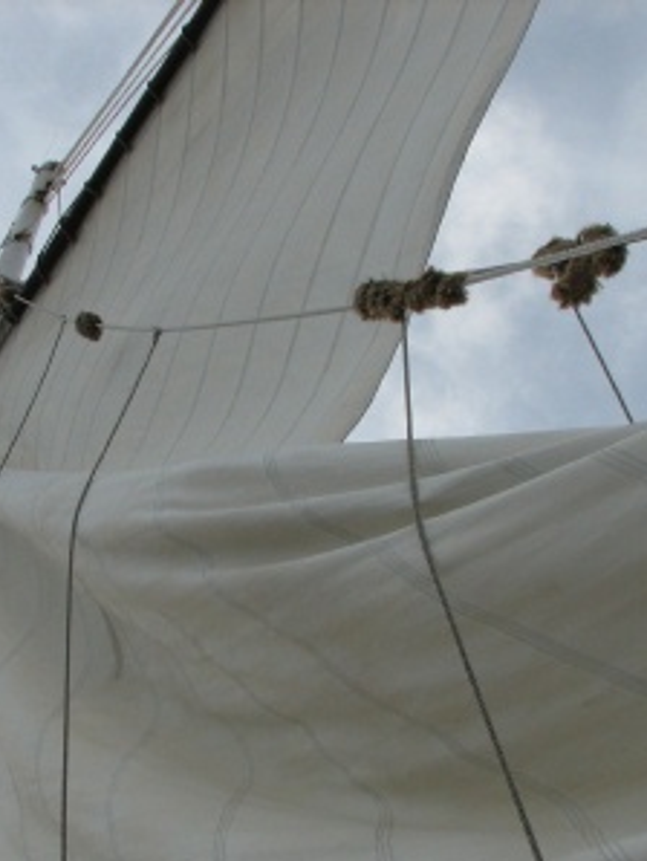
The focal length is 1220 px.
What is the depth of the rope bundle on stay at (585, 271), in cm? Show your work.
Opposite edges: (551, 297), (625, 245)
Physical size ≈ 15.9 cm
Size in pixels = √((625 − 551)² + (297 − 245)²) = 90 px
Depth = focal length × physical size / size in pixels = 1220 × 15.9 / 90 = 215.5 cm
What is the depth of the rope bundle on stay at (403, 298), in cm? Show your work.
Opposite edges: (352, 306), (467, 284)
Physical size ≈ 23.6 cm
Size in pixels = √((467 − 352)² + (306 − 284)²) = 117 px
Depth = focal length × physical size / size in pixels = 1220 × 23.6 / 117 = 246.1 cm
